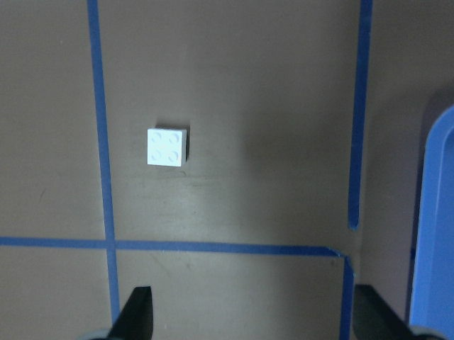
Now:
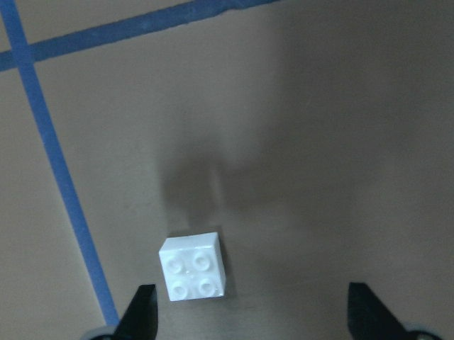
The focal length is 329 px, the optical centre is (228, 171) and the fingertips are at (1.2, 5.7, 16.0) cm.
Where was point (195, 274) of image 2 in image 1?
[166, 149]
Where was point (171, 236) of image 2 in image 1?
[157, 126]
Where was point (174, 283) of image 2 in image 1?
[152, 152]
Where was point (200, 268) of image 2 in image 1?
[170, 145]
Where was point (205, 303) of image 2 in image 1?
[168, 170]
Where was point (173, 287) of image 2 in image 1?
[151, 154]
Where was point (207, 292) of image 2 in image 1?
[171, 162]
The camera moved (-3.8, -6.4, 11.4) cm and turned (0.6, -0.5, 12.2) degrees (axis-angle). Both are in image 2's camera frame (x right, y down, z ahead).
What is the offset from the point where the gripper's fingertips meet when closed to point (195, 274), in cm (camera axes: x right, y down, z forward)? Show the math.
Same point in image 1: (166, 149)
Lens distortion: small
Without the rotation = (166, 149) rotated by (-0.6, 0.5, -12.2) degrees = (166, 166)
Disparity in y = 166 - 274 = -108 px
Pixels from centre = 166 - 171 = -5 px
Depth = (focal length * move down - pixels from centre * move ahead) / disparity = (329 * (-6.4) - (-5) * 11.4) / (-108) = (-2105.6 - (-57)) / (-108) = -2048.6 / (-108) = 19.0 cm
Right of the camera = (x - centre x) * depth / focal length = (195 - 228) * 19.0 / 329 = -1.9 cm
Down from the camera = (y - centre y) * depth / focal length = (274 - 171) * 19.0 / 329 = 5.9 cm
Offset = (right, down, depth) - fingertips = (-1.9, 5.9, 19.0) - (1.2, 5.7, 16.0) = (-3.1, 0.2, 3.0) cm
If I closed now, would that point be between the fingertips? no
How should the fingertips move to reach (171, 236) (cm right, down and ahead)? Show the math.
Same point in image 1: (157, 126)
Lens distortion: small
Without the rotation = (157, 126) rotated by (-0.6, 0.5, -12.2) degrees = (153, 145)
Disparity in y = 145 - 236 = -91 px
Pixels from centre = 145 - 171 = -26 px
Depth = (focal length * move down - pixels from centre * move ahead) / disparity = (329 * (-6.4) - (-26) * 11.4) / (-91) = (-2105.6 - (-296.4)) / (-91) = -1809.2 / (-91) = 19.9 cm
Right of the camera = (x - centre x) * depth / focal length = (171 - 228) * 19.9 / 329 = -3.4 cm
Down from the camera = (y - centre y) * depth / focal length = (236 - 171) * 19.9 / 329 = 3.9 cm
Offset = (right, down, depth) - fingertips = (-3.4, 3.9, 19.9) - (1.2, 5.7, 16.0) = (-4.6, -1.8, 3.9) cm
If I closed now, would that point be between the fingertips? no
